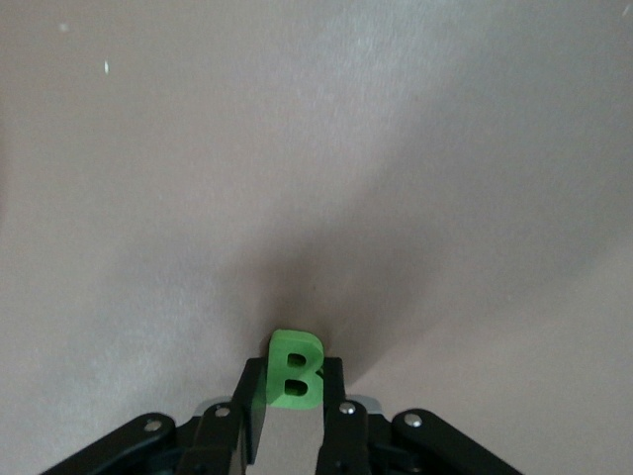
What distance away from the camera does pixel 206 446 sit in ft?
0.31

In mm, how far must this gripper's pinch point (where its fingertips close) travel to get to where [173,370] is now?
52

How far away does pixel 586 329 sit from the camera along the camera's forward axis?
161mm

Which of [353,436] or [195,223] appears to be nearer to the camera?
[353,436]

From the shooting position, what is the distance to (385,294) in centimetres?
15.9

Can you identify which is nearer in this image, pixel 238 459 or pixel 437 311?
pixel 238 459

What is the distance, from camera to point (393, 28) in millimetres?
143

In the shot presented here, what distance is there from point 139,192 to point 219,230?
3.5 centimetres

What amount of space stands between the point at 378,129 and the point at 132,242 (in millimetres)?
109

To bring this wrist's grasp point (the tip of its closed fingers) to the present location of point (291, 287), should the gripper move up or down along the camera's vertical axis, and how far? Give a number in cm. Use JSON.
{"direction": "up", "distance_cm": 4.0}

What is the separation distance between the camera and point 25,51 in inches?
5.71

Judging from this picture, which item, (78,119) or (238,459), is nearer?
(238,459)

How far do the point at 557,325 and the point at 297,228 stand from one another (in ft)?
0.39

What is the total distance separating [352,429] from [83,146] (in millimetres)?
143

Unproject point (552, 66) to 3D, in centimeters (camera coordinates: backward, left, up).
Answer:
(-14.4, -8.9, 6.6)

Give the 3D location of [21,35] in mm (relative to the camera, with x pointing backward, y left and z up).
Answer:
(-144, 113, 77)

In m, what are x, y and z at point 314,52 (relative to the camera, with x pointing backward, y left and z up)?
(-0.144, 0.002, 0.071)

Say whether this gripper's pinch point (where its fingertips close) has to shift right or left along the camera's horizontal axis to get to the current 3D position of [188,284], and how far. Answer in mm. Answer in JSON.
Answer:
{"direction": "left", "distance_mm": 43}

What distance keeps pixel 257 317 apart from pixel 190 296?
0.03 metres

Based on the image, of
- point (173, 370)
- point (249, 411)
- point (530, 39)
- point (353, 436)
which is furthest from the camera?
point (173, 370)

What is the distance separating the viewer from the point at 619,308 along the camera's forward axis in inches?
6.29

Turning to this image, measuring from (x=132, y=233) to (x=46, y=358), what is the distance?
69mm

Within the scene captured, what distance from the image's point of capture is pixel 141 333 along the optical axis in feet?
0.53

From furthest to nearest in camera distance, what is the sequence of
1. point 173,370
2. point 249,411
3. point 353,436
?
point 173,370, point 249,411, point 353,436

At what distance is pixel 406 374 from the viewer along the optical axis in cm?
16.5

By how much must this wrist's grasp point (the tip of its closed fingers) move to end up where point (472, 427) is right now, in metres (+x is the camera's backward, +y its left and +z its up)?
(-0.006, -0.079, -0.025)

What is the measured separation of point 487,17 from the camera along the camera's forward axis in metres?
0.14
